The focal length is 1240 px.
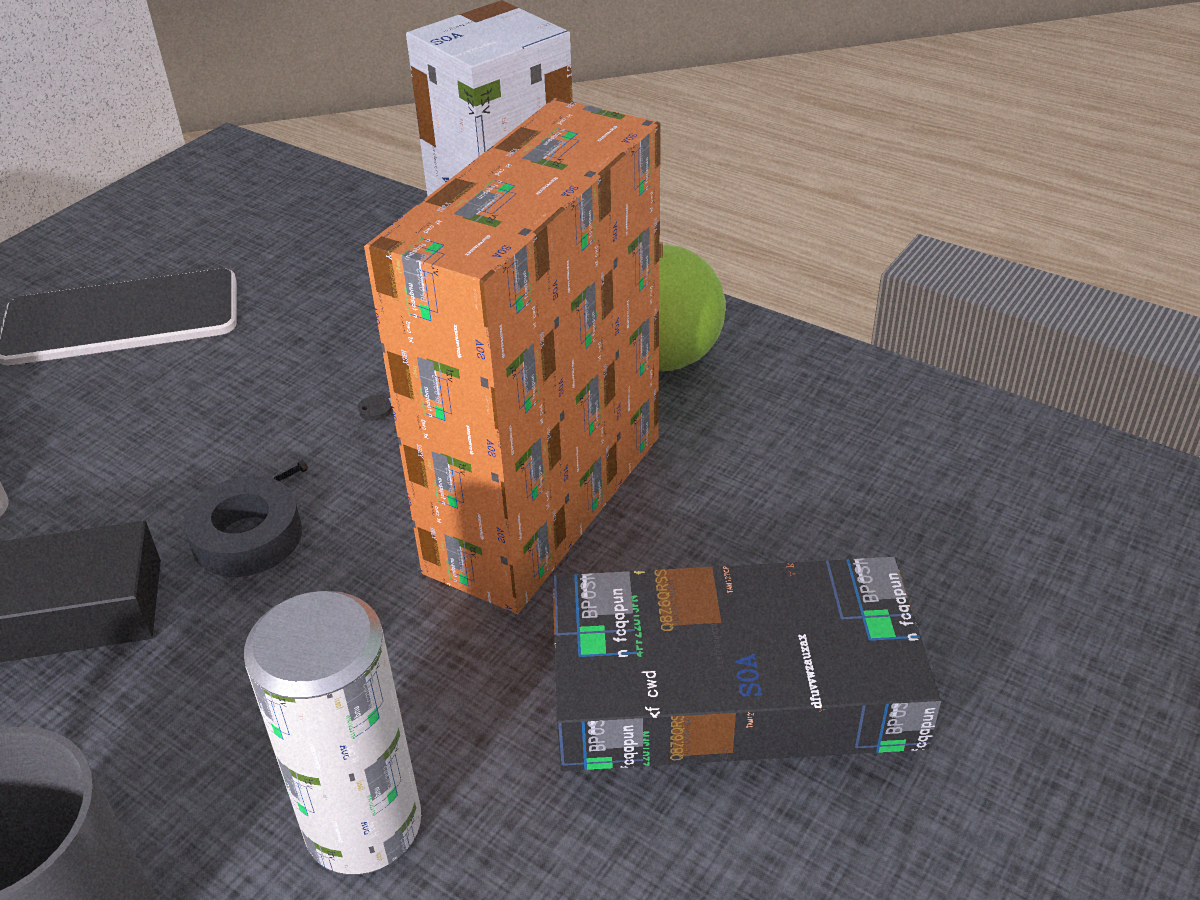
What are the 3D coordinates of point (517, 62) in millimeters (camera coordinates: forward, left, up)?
(747, 50, 234)

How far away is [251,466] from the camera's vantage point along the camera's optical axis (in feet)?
2.47

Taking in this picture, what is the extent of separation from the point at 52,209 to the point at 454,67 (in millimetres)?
519

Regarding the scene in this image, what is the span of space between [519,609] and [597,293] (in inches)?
6.78

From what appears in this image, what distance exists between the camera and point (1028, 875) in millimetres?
540

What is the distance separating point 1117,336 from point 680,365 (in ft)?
3.78

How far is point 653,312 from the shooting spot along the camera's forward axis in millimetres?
693

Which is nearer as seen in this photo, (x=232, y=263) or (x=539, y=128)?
(x=539, y=128)

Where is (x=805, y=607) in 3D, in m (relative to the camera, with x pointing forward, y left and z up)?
(0.606, -0.101, -0.077)

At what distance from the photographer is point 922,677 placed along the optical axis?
573 mm

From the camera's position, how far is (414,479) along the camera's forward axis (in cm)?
63.1

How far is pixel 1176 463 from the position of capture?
735 millimetres

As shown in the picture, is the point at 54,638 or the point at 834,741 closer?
the point at 834,741

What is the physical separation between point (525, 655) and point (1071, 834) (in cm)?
27.1

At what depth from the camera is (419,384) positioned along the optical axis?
58.3 centimetres

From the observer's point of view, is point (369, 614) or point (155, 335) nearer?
point (369, 614)

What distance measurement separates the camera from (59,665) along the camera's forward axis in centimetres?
64.1
